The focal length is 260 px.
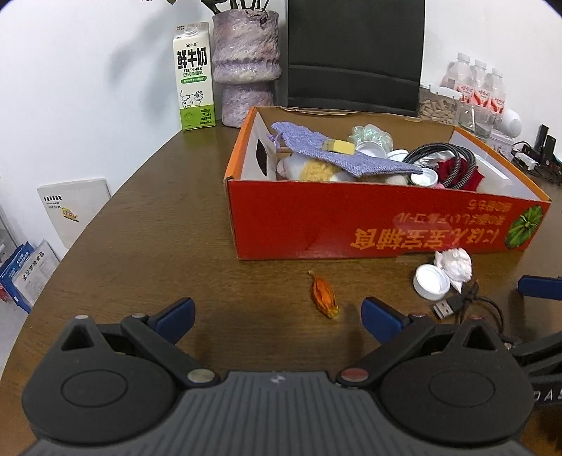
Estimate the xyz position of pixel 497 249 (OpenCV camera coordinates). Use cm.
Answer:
(22.9, 1.6, 20.3)

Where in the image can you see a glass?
(477, 119)

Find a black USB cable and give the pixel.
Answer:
(455,302)

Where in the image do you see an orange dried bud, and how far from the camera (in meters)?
(323, 293), 0.167 meters

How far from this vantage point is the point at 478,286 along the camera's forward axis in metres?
0.165

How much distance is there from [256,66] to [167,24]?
11.61 inches

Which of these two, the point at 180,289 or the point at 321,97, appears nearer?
the point at 180,289

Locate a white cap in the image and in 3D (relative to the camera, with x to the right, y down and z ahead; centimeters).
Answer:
[431, 281], at (11.6, 3.6, 17.3)

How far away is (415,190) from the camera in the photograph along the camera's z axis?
0.160m

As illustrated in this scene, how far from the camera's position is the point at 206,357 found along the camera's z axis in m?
0.144

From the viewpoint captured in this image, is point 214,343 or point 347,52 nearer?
point 214,343

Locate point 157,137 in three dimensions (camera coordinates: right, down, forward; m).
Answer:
(-0.328, -0.263, 0.618)

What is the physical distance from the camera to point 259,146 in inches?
10.80

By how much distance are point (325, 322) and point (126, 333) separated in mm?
123

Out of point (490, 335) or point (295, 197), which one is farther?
point (295, 197)

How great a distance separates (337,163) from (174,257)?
154 millimetres

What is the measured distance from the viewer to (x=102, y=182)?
27.79 inches

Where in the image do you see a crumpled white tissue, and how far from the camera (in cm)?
(455,265), 17.7 cm

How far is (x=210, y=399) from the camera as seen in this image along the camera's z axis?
0.049 meters

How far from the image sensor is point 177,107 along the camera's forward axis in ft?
1.856

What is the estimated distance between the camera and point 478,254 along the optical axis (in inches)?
8.11

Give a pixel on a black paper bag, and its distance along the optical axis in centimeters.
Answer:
(355,53), 38.2 centimeters

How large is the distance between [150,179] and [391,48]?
18.54 inches
